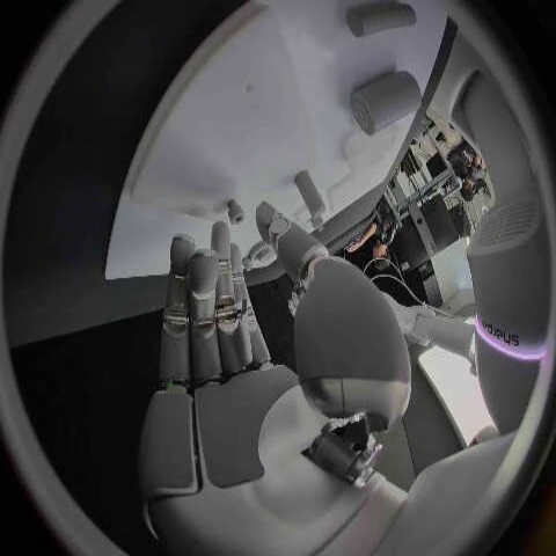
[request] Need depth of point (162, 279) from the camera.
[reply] It's about 21.1 cm away.
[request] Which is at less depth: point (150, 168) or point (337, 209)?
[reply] Point (150, 168) is in front.
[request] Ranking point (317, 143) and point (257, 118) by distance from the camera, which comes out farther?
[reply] Point (317, 143) is further away.
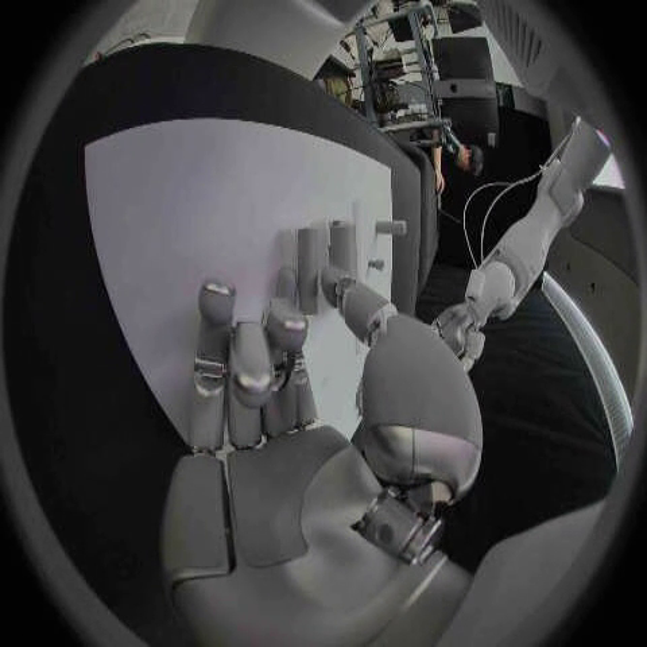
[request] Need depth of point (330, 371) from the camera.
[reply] It's about 22.1 cm away.
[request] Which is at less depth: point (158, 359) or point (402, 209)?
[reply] Point (158, 359) is in front.
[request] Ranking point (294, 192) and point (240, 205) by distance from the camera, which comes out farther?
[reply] Point (294, 192) is further away.
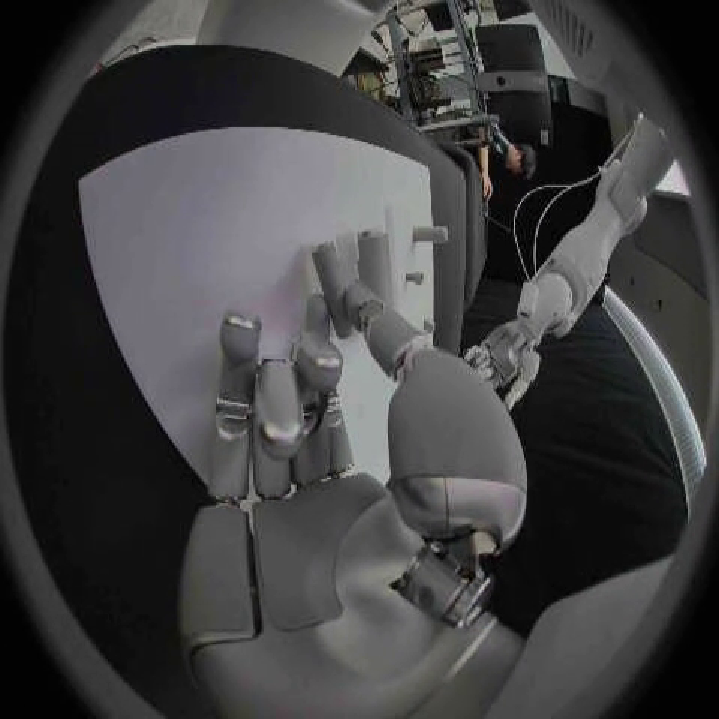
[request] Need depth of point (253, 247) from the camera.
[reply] It's about 10.7 cm away.
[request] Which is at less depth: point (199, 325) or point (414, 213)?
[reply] Point (199, 325) is in front.
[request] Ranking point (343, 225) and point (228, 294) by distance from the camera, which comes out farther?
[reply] Point (343, 225) is further away.
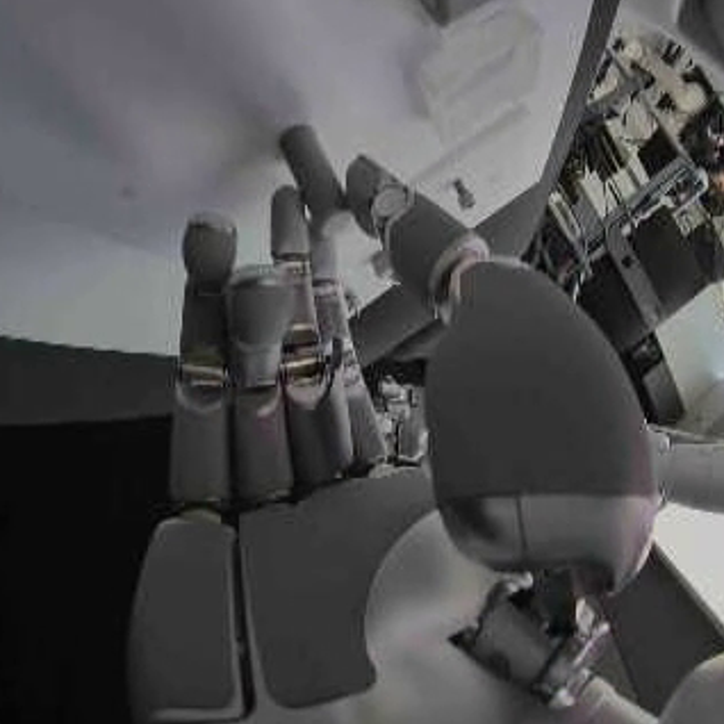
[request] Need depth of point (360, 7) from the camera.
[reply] It's about 8.3 cm away.
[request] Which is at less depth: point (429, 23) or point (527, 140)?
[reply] Point (429, 23) is in front.
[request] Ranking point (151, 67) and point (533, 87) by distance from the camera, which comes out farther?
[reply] Point (533, 87) is further away.
